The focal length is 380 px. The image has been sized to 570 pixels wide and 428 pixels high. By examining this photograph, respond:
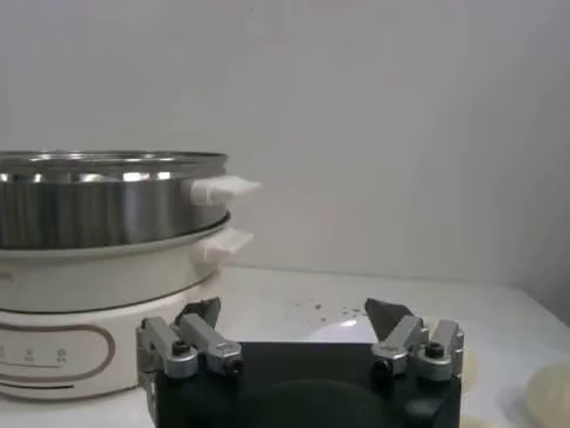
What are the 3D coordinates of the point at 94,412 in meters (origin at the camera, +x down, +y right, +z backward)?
(0.183, -0.176, -0.345)

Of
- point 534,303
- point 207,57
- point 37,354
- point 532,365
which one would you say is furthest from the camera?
point 207,57

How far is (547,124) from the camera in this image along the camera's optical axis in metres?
0.596

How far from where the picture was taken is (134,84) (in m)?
0.707

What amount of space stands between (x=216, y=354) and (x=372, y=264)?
0.577 meters

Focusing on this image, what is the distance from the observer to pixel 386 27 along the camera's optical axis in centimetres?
61.3

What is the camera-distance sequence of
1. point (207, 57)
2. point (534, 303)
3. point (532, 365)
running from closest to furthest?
point (532, 365), point (534, 303), point (207, 57)

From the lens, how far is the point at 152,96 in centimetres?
70.4

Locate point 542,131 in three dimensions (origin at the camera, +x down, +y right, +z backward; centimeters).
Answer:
(-12.8, 40.0, -59.9)

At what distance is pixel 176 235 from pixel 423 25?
1.687ft

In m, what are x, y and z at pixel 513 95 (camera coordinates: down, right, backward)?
(-0.184, 0.354, -0.597)

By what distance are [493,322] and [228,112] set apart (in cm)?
53.9

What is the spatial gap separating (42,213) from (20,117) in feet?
2.069

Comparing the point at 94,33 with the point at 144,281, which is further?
the point at 94,33

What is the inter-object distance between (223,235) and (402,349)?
10.94 inches

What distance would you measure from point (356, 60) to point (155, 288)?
1.596 feet

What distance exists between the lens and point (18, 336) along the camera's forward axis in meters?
0.315

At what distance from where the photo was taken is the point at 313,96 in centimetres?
64.9

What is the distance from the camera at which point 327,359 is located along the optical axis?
0.155 metres

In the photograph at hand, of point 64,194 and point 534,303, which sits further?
point 534,303

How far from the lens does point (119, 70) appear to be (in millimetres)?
708

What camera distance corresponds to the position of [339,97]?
0.643 meters

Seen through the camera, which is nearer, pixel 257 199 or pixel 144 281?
pixel 144 281
